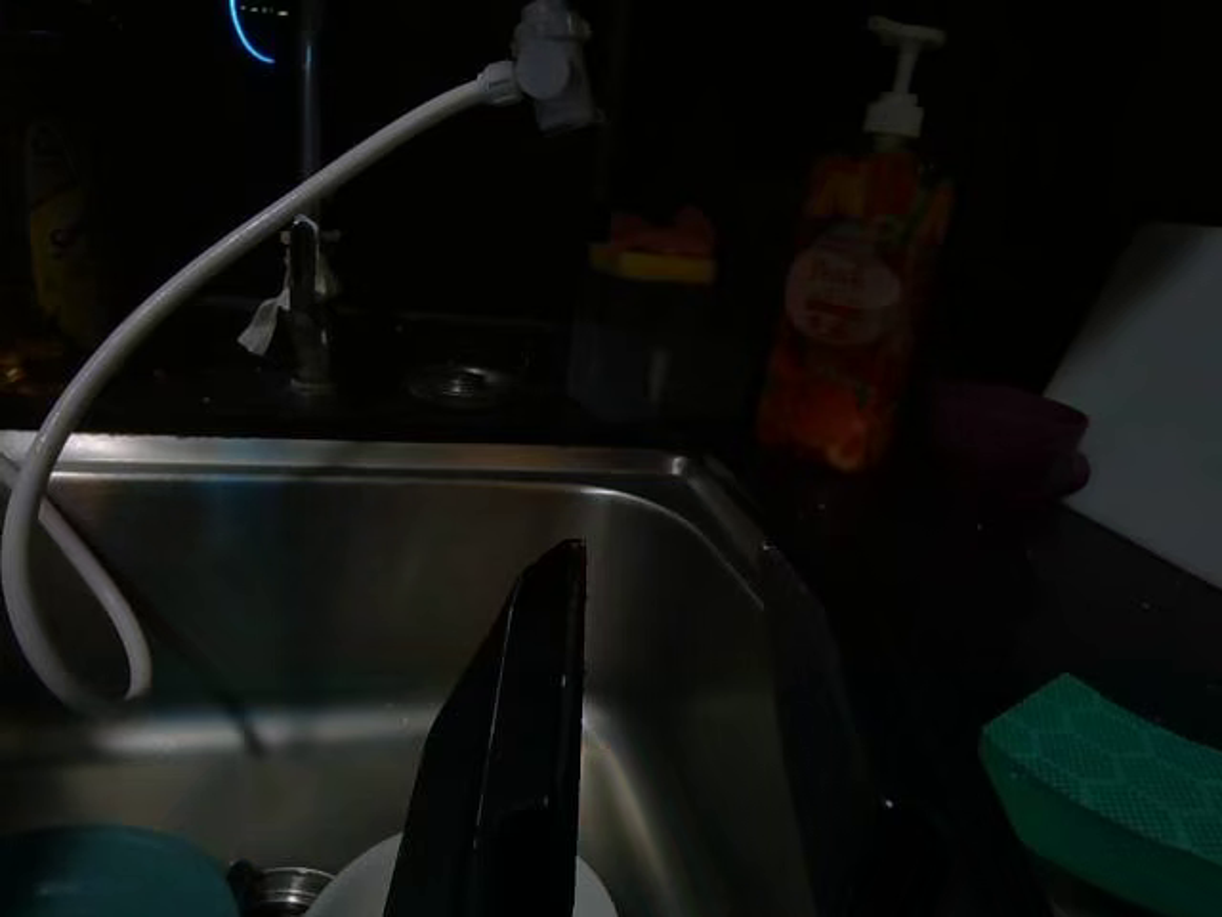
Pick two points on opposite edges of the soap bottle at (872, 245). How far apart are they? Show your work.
Real size ≈ 8.6 cm
Edge pixels: (800, 226), (933, 261)
Size in the image = √((933 - 800)² + (261 - 226)²) = 138 px
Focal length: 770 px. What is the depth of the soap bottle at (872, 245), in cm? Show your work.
Distance = focal length · real size / size in the image = 770 · 8.6 / 138 = 48.0 cm
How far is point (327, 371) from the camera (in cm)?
52.2
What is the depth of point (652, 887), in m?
0.436
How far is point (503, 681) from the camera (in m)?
0.076
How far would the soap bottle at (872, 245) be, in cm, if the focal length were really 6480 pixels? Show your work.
Distance = focal length · real size / size in the image = 6480 · 8.6 / 138 = 403.8 cm
